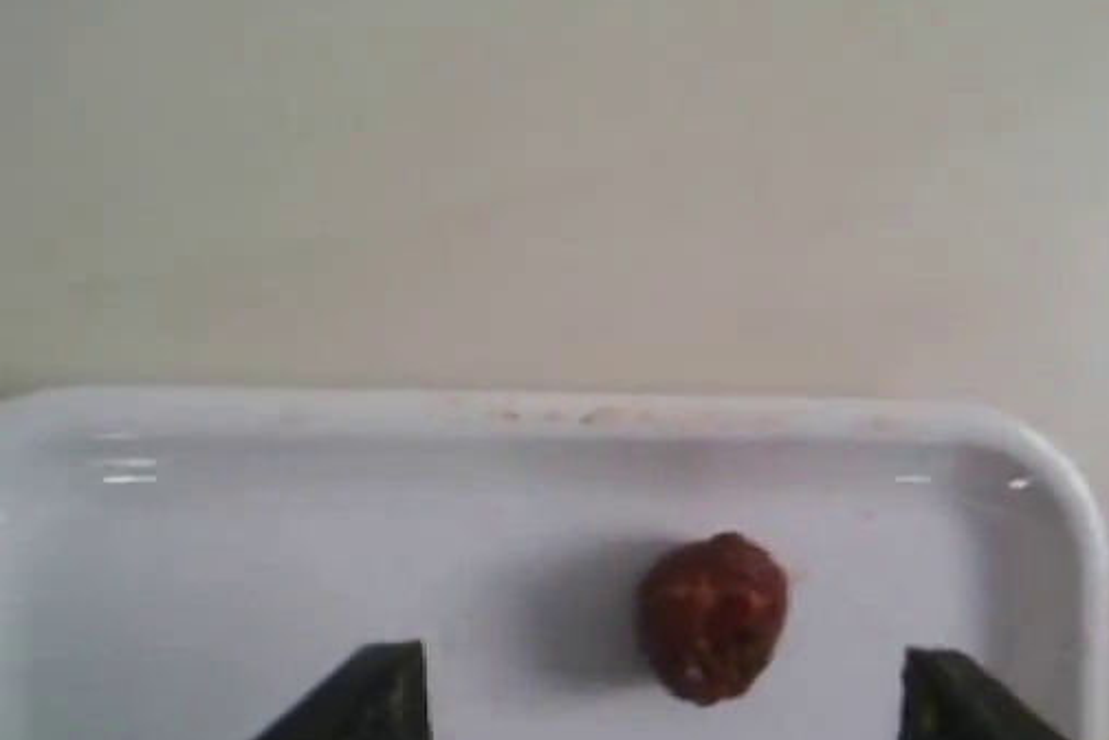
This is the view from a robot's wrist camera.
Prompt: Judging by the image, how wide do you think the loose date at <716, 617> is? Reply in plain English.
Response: I'd say 2.6 centimeters.

